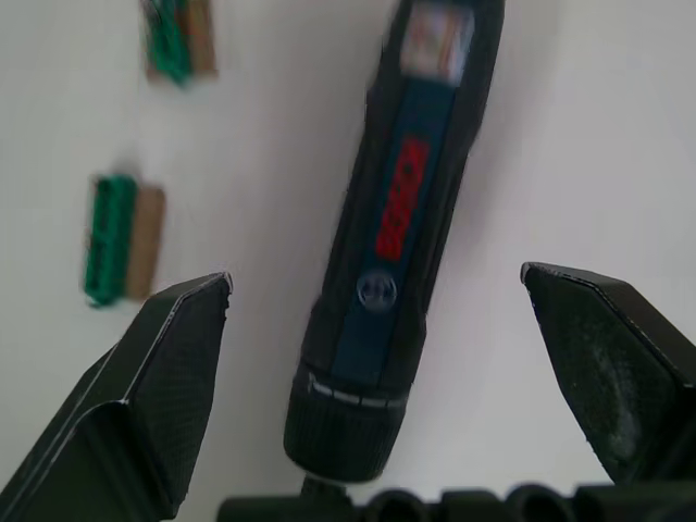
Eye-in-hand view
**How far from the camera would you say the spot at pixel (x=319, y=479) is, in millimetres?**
121 mm.

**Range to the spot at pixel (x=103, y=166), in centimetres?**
16.2 cm.

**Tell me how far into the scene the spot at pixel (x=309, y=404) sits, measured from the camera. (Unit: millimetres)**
120 mm.

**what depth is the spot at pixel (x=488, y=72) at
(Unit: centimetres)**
12.4 cm.

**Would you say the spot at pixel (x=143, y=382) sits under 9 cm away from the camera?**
Yes.

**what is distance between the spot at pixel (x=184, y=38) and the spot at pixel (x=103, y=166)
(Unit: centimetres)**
5.7 cm.

